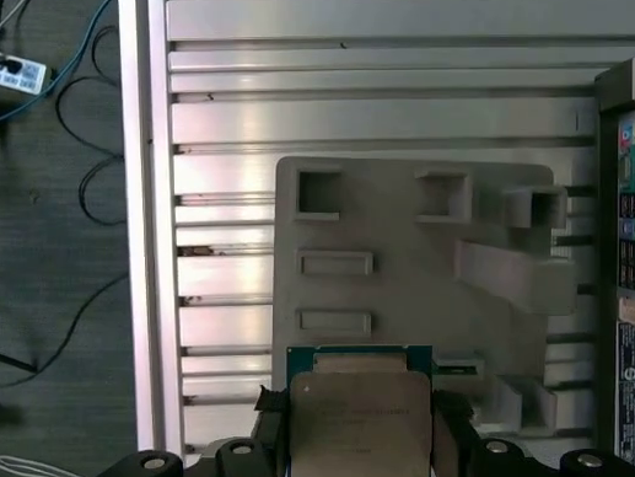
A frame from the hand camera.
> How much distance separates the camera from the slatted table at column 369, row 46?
Roughly 374mm
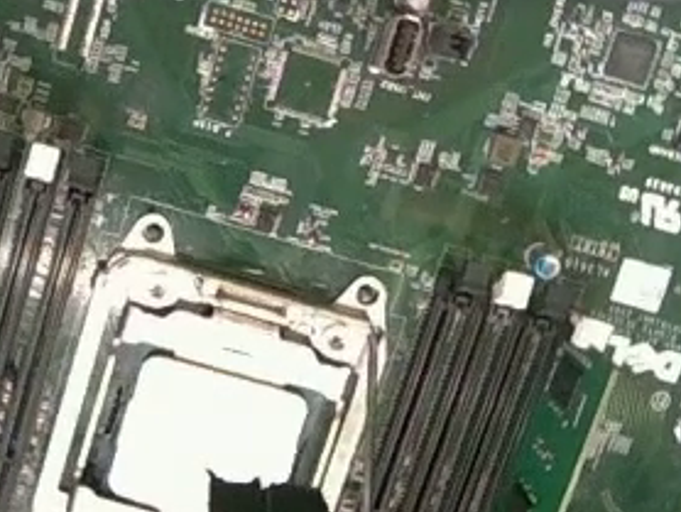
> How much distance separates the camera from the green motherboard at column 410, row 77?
Roughly 241mm
